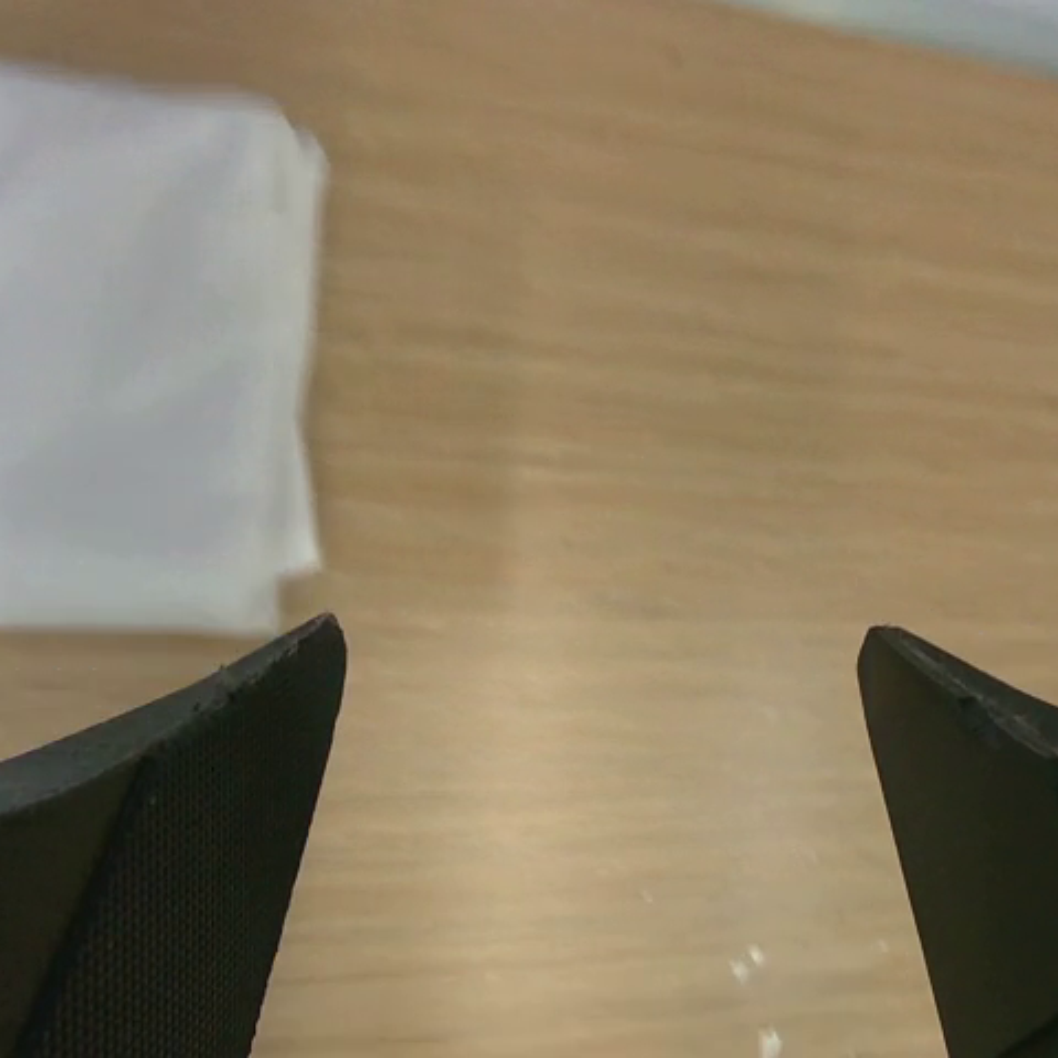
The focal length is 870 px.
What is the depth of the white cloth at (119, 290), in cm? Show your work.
Actual span: about 19.8 cm
Endpoints: (114, 627), (123, 85)
Apparent span = sqrt((123 - 114)^2 + (627 - 85)^2) = 542 px
Distance = focal length * actual span / apparent span = 870 * 19.8 / 542 = 31.8 cm
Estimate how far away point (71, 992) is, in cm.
7.4
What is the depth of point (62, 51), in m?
0.31
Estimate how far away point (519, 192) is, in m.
0.35
